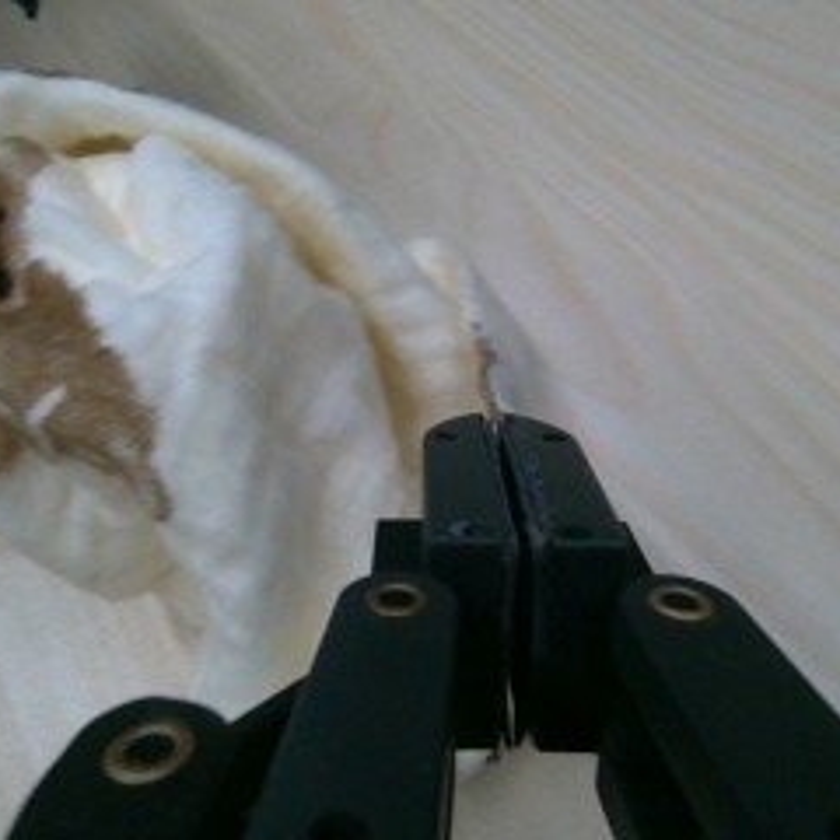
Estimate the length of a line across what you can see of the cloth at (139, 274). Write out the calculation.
Real size ≈ 6.4 cm
Edge pixels: (1, 533), (220, 123)
Size in pixels = √((220 − 1)² + (533 − 123)²) = 465 px
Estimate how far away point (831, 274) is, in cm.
17.3
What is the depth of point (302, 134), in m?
0.215
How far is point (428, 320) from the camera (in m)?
0.116
